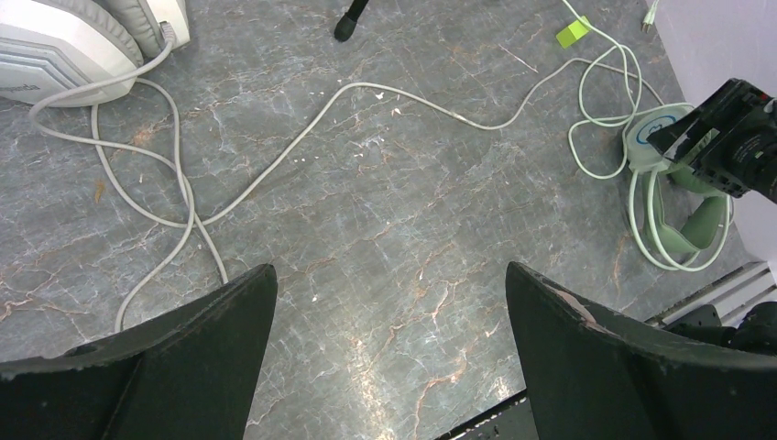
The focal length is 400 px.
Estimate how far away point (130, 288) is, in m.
0.303
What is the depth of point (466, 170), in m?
0.461
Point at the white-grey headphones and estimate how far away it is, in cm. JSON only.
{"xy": [64, 47], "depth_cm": 24.4}
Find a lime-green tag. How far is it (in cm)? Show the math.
Location: (572, 31)
Endpoints: (559, 42), (583, 25)
Span in the image = sqrt((583 - 559)**2 + (42 - 25)**2) = 29 px
Real span ~ 4.0 cm
Distance from the camera = focal length * real span / span in the image = 400 * 4.0 / 29 = 55.2 cm
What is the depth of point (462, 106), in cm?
48.0
